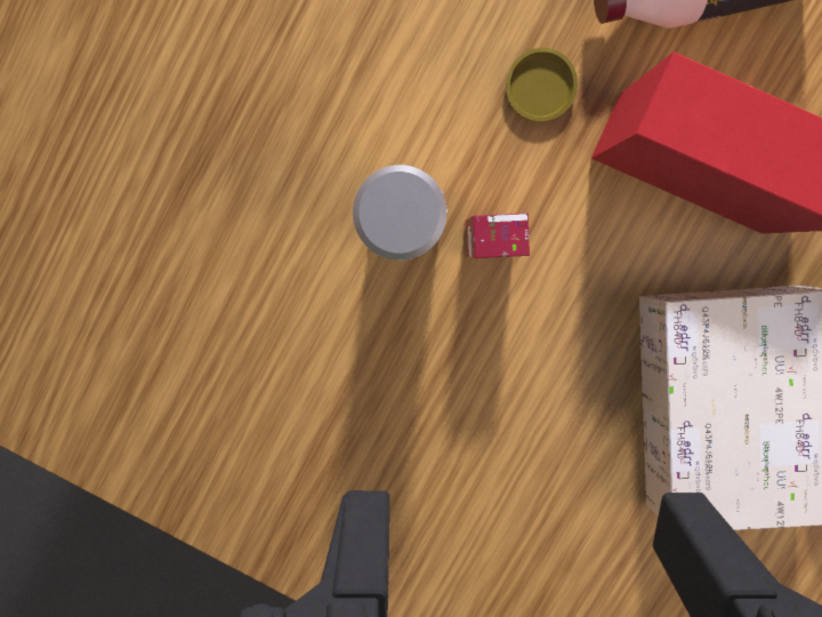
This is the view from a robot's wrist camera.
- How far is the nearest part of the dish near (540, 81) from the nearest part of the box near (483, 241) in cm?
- 7.3cm.
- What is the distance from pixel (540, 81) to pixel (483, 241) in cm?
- 14.9cm.
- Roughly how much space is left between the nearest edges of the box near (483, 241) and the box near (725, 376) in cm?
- 10.3cm.
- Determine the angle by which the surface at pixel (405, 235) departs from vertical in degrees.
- 90°.
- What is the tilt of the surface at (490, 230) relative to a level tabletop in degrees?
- 0°.
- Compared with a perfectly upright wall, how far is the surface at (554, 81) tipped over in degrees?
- 90°.
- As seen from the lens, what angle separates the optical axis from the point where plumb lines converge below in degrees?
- 6°.
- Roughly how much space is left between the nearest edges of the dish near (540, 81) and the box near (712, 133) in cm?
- 3.1cm.
